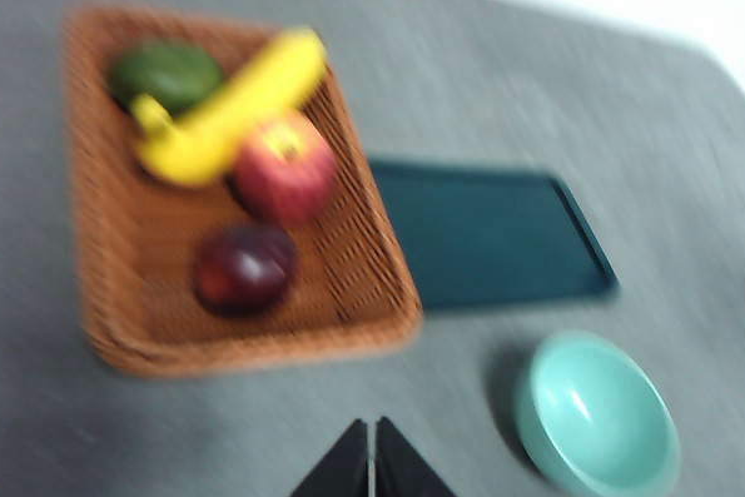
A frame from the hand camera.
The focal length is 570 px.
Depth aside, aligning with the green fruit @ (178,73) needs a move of 0.136 m left and 0.079 m up.
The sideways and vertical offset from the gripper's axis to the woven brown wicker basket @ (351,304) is 0.016 m left and 0.075 m down.
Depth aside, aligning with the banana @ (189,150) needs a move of 0.117 m left and 0.032 m up.
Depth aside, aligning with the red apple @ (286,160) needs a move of 0.058 m left and 0.025 m up.
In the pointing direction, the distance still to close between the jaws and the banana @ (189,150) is 0.268 m.
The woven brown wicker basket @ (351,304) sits 0.283 m from the gripper's fingertips.
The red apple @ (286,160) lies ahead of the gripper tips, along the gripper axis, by 0.279 m.
